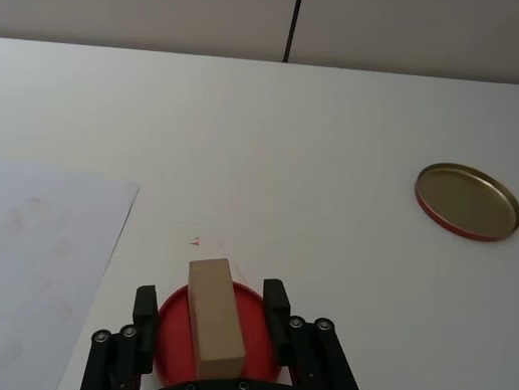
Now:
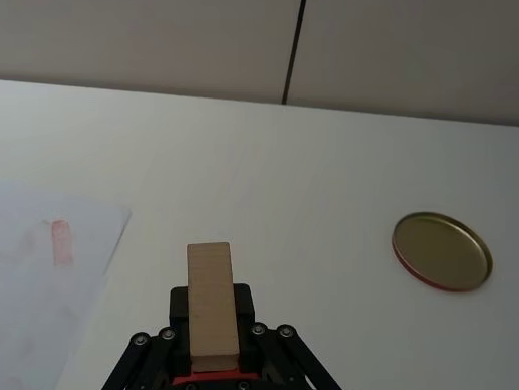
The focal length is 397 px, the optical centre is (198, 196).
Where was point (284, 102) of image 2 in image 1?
[286, 59]
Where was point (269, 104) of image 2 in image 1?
[273, 62]
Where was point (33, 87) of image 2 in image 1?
[14, 44]
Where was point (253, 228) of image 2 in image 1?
[267, 182]
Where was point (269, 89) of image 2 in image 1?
[272, 48]
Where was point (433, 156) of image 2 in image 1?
[444, 112]
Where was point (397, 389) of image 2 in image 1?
[440, 341]
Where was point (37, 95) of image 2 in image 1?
[19, 52]
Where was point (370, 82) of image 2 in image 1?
[378, 38]
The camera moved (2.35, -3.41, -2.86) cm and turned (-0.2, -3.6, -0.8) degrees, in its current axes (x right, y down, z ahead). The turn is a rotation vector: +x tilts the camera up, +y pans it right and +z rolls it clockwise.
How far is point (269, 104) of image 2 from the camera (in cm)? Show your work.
Same point in image 1: (273, 62)
Lens distortion: small
With the camera's turn undone = (273, 62) rotated by (0.2, 3.6, 0.8) degrees = (301, 60)
Disparity in y = 60 - 104 = -44 px
Pixels from centre = 60 - 196 = -136 px
Depth = (focal length · move down - pixels from centre · move ahead) / disparity = (397 · (-3.41) - (-136) · (-2.86)) / (-44) = (-1353.77 - 388.96) / (-44) = -1742.73 / (-44) = 39.6 cm
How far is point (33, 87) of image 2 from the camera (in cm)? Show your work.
Same point in image 1: (14, 44)
Lens distortion: small
With the camera's turn undone = (14, 44) rotated by (0.2, 3.6, 0.8) degrees = (45, 44)
Disparity in y = 44 - 87 = -43 px
Pixels from centre = 44 - 196 = -152 px
Depth = (focal length · move down - pixels from centre · move ahead) / disparity = (397 · (-3.41) - (-152) · (-2.86)) / (-43) = (-1353.77 - 434.72) / (-43) = -1788.49 / (-43) = 41.6 cm
